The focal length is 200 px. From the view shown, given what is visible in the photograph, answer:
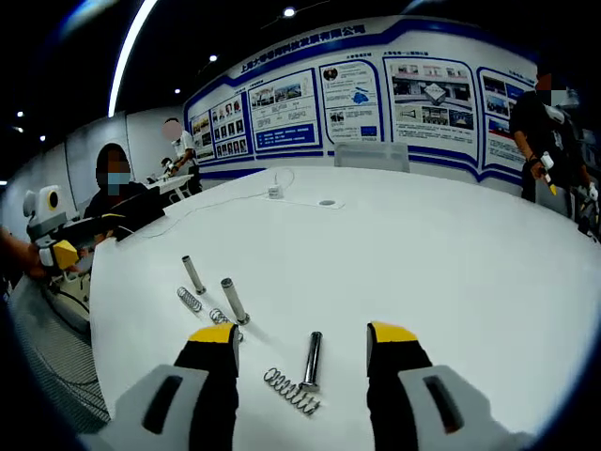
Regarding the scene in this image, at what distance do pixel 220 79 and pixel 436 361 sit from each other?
162.61 inches

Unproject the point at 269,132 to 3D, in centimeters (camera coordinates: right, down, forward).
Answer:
(-50.4, -144.3, 256.8)

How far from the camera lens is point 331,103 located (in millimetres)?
1912

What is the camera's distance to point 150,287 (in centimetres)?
25.2

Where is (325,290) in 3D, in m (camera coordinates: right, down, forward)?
(0.026, 0.070, 0.232)

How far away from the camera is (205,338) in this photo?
0.080 m

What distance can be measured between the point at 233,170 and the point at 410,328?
3.729 meters

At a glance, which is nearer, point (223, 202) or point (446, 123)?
point (223, 202)

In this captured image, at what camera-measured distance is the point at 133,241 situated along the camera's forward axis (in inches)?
17.11

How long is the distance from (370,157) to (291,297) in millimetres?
996

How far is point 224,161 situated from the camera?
340.3cm

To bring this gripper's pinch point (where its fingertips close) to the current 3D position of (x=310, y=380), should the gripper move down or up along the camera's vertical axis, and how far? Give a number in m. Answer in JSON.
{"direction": "down", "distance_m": 0.052}

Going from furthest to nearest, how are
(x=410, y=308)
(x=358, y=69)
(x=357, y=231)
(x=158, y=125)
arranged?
(x=158, y=125)
(x=358, y=69)
(x=357, y=231)
(x=410, y=308)

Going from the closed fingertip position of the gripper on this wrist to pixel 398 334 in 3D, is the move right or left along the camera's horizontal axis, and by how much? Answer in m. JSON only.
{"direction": "right", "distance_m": 0.044}

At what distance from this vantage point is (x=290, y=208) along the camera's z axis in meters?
0.506

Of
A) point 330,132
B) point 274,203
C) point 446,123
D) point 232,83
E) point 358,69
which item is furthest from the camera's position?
point 232,83

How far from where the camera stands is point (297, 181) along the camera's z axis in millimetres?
792

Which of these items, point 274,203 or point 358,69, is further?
point 358,69

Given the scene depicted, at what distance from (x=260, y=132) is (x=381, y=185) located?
8.459ft

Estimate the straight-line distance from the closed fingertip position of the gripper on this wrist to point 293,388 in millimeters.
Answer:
66

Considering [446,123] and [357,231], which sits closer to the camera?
[357,231]

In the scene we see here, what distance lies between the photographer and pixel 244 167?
10.420 feet

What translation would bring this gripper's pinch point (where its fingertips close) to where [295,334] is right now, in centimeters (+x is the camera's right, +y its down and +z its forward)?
(-1.3, 3.9, 5.4)

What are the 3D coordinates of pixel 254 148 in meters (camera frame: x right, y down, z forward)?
(-0.788, -1.327, 2.858)

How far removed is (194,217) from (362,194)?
1.688 feet

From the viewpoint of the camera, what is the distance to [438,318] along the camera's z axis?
16.3 cm

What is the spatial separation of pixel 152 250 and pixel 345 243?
43.4cm
